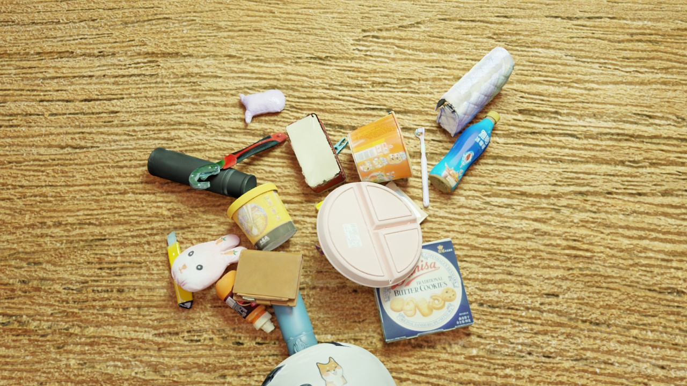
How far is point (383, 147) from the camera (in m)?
1.01
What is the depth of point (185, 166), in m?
1.07
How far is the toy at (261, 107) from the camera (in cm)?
117.7
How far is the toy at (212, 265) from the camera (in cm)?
103.9
